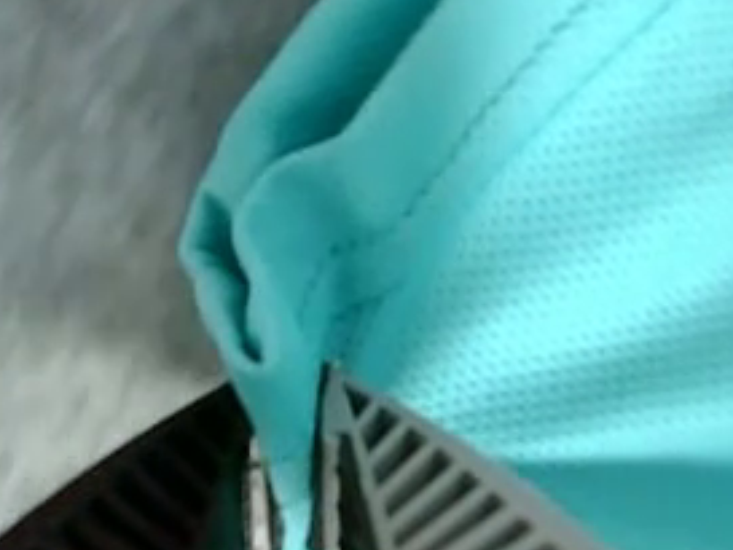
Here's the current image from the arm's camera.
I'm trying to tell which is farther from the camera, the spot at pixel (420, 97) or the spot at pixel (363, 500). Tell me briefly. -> The spot at pixel (420, 97).
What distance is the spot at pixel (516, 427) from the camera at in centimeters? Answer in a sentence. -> I'd estimate 13.7 centimeters.
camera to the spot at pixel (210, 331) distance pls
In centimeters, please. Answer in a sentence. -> It's roughly 12.6 centimeters from the lens.
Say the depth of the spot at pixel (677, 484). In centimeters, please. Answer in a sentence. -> Its depth is about 14.2 centimeters.
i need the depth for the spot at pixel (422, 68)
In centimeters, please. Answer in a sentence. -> That's 13.0 centimeters.
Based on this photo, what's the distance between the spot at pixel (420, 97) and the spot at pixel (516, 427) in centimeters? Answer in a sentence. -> It's about 3.8 centimeters.
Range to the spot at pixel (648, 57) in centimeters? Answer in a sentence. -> The camera is 13.5 centimeters from the spot at pixel (648, 57).
